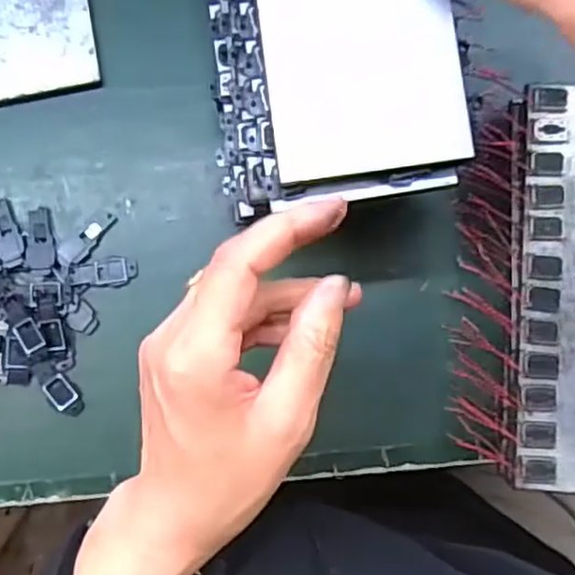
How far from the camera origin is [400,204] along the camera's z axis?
0.371 m

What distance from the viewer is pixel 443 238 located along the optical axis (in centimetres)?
37.5

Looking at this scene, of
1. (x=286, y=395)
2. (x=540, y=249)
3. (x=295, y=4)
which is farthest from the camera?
(x=540, y=249)

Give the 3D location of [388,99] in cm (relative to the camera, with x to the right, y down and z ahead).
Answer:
(4.2, -8.0, 29.5)

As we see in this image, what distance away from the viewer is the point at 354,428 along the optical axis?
36.6cm

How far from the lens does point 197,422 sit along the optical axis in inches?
9.22

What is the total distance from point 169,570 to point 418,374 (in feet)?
0.582

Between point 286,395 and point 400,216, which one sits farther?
point 400,216

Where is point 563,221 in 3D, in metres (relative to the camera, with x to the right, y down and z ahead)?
(0.134, -0.032, 0.347)

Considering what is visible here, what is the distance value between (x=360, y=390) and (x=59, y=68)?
0.249 metres

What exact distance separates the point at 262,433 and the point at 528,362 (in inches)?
6.26

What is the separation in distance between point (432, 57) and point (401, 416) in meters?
0.184

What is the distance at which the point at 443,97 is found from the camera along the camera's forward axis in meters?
0.293

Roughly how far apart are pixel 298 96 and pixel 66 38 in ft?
0.547

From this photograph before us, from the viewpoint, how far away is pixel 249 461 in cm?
24.3

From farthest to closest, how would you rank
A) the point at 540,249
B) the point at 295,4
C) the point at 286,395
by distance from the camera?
1. the point at 540,249
2. the point at 295,4
3. the point at 286,395

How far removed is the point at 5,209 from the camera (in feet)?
1.191

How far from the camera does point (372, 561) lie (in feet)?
0.964

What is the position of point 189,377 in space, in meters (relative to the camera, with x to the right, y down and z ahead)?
(-0.035, 0.032, 0.230)

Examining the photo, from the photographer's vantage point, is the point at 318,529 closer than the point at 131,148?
Yes

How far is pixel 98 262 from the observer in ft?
1.199

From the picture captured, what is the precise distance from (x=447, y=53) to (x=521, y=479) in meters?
0.200

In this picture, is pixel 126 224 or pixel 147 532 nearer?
pixel 147 532
